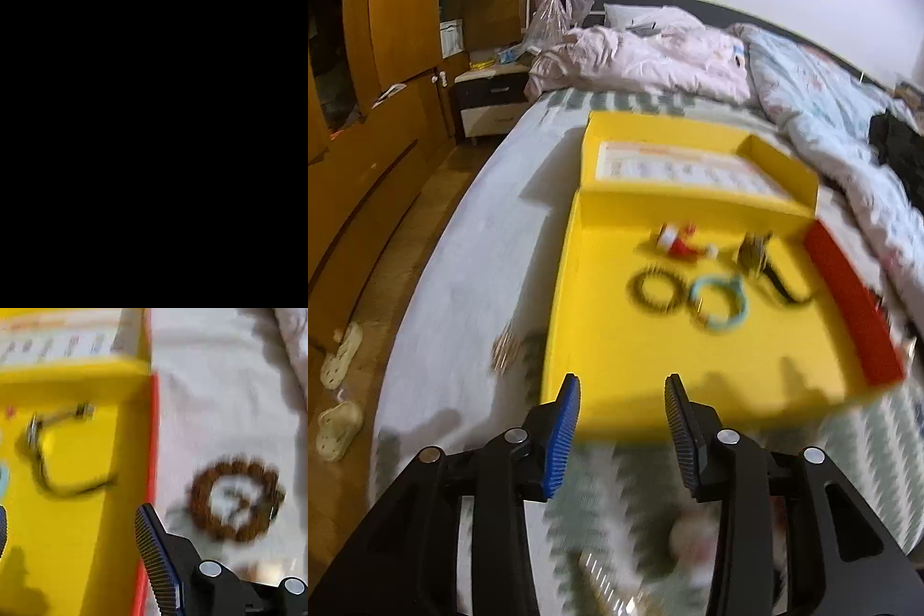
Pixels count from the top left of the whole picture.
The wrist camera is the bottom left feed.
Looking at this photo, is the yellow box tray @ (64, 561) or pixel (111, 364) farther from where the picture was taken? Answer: pixel (111, 364)
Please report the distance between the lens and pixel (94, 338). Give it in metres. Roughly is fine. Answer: 0.37 m
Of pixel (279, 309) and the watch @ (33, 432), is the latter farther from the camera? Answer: no
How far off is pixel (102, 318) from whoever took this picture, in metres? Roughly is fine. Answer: 0.41 m
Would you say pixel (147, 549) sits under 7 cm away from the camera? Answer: no
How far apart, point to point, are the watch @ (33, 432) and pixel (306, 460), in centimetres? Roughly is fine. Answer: 29 cm
